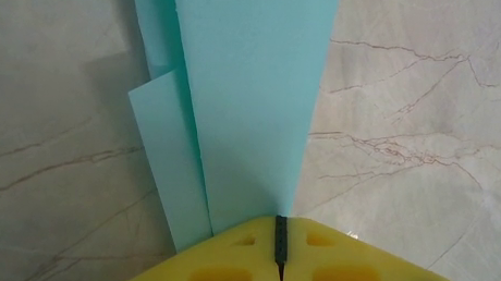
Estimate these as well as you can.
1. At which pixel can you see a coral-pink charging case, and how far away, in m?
Can't see any coral-pink charging case
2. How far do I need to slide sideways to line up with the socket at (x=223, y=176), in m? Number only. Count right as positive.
Can't see any socket
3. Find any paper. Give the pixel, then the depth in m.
(x=264, y=14), 0.082 meters
